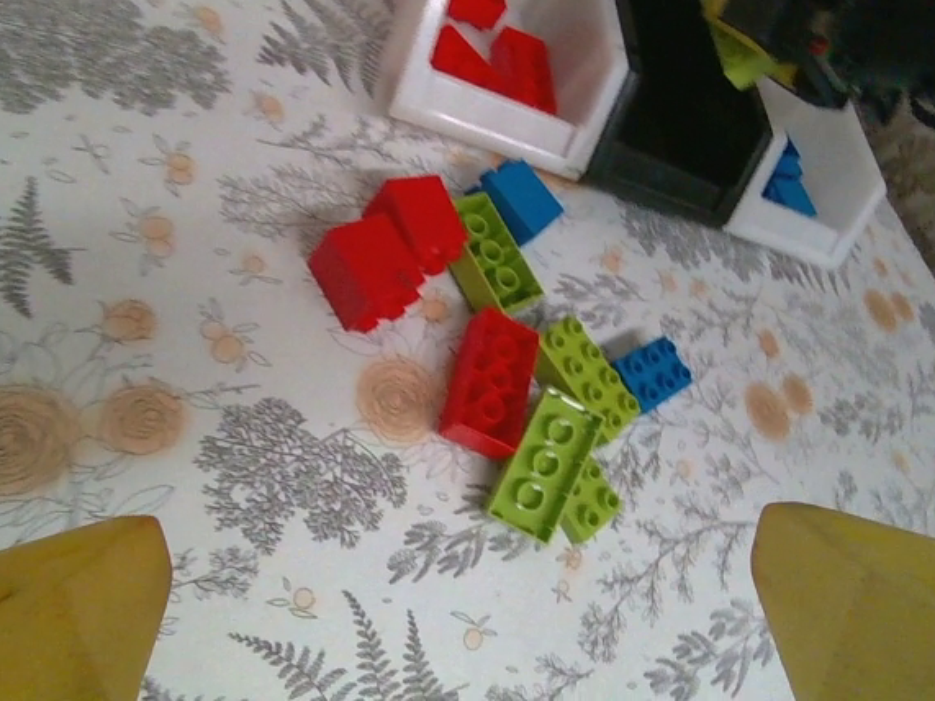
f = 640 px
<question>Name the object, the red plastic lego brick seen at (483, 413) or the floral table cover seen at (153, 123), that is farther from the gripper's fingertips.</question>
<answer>The floral table cover.</answer>
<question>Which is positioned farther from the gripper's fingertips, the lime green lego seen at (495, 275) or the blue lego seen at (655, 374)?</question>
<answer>The blue lego.</answer>
